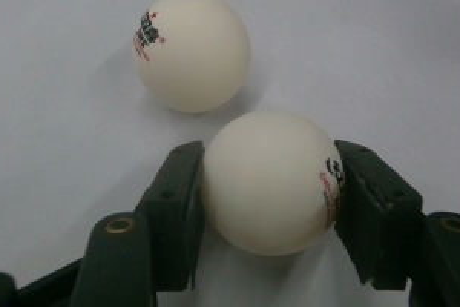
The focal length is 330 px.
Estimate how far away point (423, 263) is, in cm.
6.5
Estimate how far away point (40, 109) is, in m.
0.120
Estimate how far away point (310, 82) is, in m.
0.145
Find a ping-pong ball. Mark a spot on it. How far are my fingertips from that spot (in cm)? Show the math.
Where the fingertips would meet: pixel (264, 169), depth ≈ 11.4 cm
Ping-pong ball: pixel (273, 174), depth ≈ 6.7 cm
Ahead = object depth − fingertip depth = 6.7 − 11.4 = -4.7 cm
Right of the fingertips ≈ -0.2 cm
Down from the fingertips ≈ -0.2 cm
Straight-line distance = √(ahead² + right² + down²) = √((-4.7)² + (-0.2)² + (-0.2)²) = 4.7 cm
